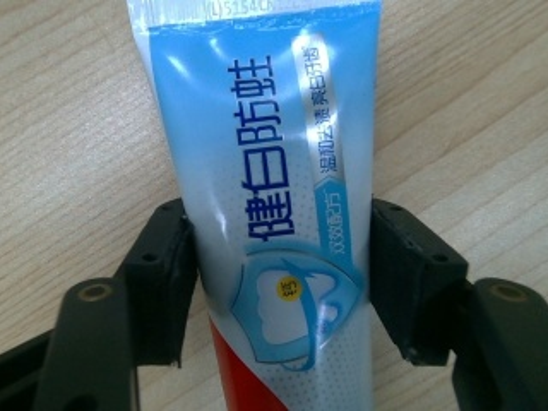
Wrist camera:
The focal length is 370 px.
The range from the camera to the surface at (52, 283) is 107 mm.
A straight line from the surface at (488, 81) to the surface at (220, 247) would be 83 mm long.
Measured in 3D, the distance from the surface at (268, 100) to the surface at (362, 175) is 24 mm.
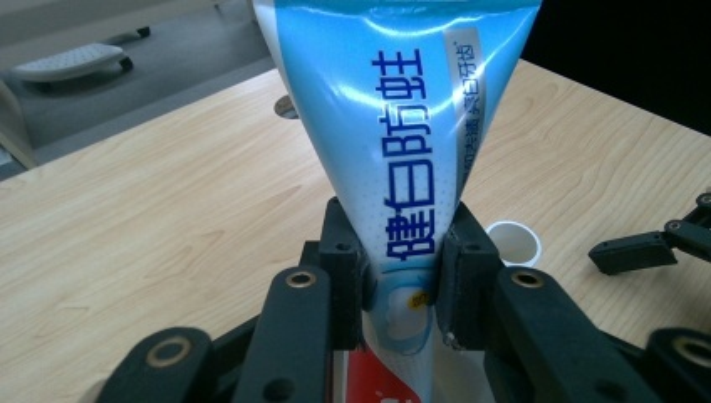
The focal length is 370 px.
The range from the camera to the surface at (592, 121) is 349 mm.
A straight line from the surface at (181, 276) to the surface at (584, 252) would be 284 mm long.
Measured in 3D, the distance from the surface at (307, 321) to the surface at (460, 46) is 63 mm.
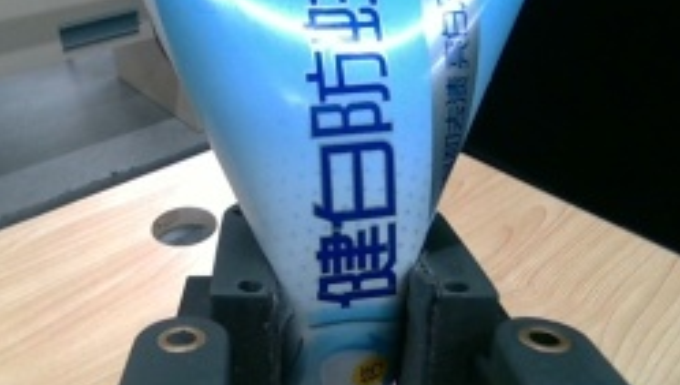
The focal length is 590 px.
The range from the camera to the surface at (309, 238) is 82 mm.
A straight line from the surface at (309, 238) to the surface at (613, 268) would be 399 mm long.
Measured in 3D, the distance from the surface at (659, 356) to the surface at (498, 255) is 114 mm.
